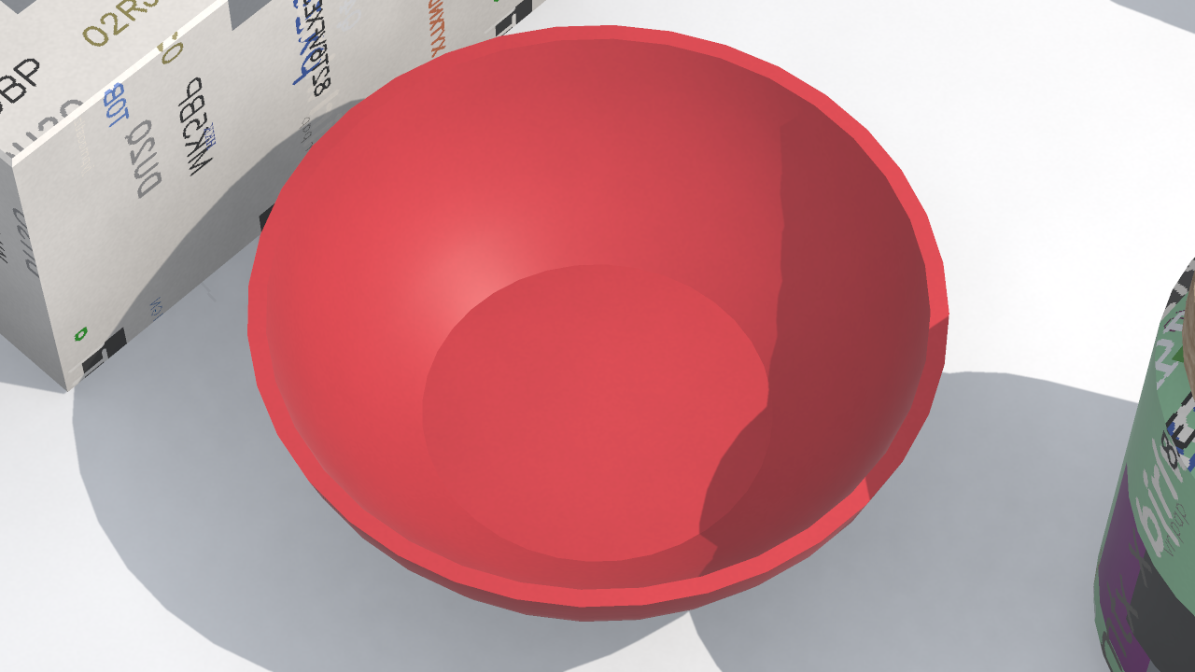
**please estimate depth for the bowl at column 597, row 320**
56.0 cm

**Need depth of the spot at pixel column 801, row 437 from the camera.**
54.3 cm

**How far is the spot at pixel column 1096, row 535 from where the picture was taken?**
54.1 cm

